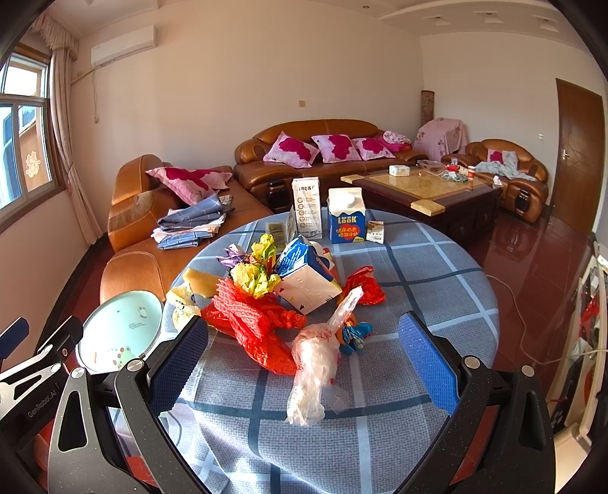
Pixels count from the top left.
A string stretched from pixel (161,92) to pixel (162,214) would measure 5.9 ft.
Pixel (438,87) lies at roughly 9.6 ft from the camera.
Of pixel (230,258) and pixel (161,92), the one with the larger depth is pixel (161,92).
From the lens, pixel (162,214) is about 4.0 ft away.
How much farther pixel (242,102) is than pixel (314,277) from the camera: 6.6 ft.
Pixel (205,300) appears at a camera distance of 1.2 ft.
